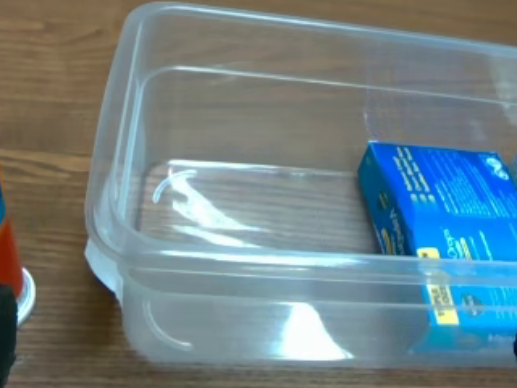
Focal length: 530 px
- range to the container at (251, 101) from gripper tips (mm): 187
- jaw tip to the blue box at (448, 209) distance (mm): 191
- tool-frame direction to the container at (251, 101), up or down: down
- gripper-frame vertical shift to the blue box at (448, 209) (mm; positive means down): 80
